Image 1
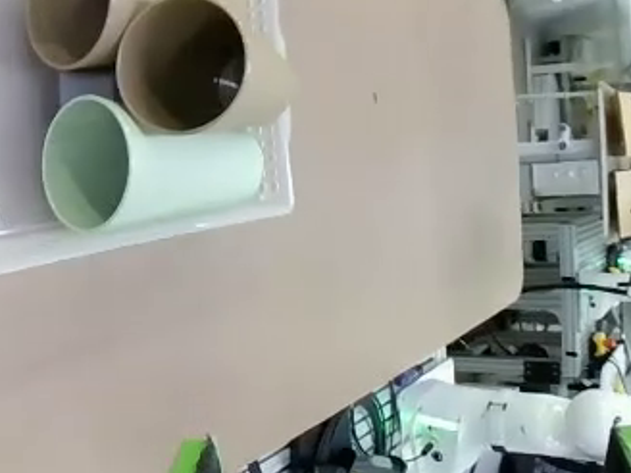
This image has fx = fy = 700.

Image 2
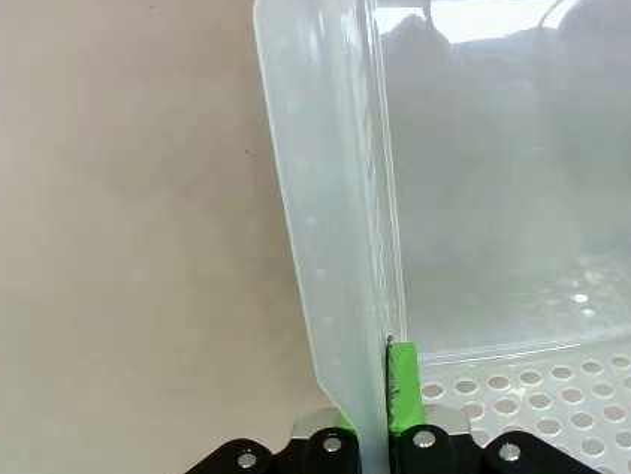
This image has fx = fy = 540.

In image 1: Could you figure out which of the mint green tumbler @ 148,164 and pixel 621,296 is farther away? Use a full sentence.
Of the mint green tumbler @ 148,164 and pixel 621,296, the one sitting further away is pixel 621,296.

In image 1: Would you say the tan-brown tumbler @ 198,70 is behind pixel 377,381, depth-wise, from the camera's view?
no

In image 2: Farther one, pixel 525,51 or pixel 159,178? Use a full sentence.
Seen from the camera, of pixel 525,51 and pixel 159,178 the further one is pixel 159,178.

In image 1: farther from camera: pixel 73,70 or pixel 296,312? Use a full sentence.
In terms of distance to the camera, between pixel 73,70 and pixel 296,312 the larger belongs to pixel 296,312.

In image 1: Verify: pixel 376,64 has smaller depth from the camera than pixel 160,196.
no

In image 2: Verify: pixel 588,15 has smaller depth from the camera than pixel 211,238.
yes

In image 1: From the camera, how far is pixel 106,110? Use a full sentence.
The estimated depth of pixel 106,110 from the camera is 43.5 cm.

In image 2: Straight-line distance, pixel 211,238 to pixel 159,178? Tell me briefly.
Straight-line distance, pixel 211,238 to pixel 159,178: 2.6 cm.

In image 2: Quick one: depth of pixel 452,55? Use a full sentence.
The distance between the camera and pixel 452,55 comes out to 14.8 cm.

